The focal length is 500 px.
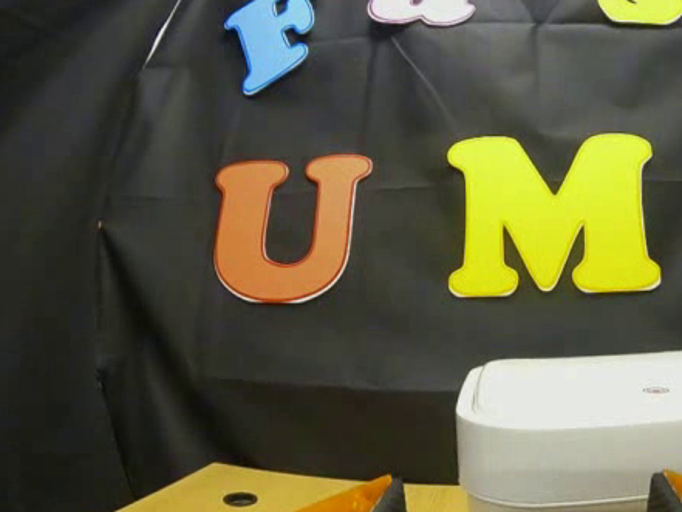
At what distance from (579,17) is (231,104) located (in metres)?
0.722

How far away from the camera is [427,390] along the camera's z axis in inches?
28.56

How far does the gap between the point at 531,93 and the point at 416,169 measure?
256 millimetres

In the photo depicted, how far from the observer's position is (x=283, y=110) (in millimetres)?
944

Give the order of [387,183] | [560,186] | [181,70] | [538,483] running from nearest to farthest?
[538,483], [560,186], [387,183], [181,70]

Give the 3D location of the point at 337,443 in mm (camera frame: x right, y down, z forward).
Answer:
(-24, 335, 752)

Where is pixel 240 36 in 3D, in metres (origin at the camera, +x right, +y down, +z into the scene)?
(-0.276, -0.552, 1.027)

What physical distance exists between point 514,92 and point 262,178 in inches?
19.26

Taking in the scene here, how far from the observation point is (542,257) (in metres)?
0.722

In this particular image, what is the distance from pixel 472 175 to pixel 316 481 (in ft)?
2.013

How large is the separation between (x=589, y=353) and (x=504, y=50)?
641mm

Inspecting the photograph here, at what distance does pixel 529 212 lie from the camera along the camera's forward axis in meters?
0.741

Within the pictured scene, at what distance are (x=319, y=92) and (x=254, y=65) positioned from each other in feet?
0.656

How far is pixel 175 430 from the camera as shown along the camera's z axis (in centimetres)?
87.4

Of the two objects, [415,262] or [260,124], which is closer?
[415,262]

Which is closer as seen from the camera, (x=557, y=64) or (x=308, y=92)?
(x=557, y=64)

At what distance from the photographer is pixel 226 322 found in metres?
0.863

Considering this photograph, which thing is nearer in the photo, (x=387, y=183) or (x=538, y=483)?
(x=538, y=483)

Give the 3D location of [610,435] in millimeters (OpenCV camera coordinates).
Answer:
(105, 86, 169)

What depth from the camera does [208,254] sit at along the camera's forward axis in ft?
3.015

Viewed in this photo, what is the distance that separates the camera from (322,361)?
2.599 ft

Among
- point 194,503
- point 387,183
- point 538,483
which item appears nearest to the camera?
point 538,483

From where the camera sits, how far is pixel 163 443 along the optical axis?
0.877 metres
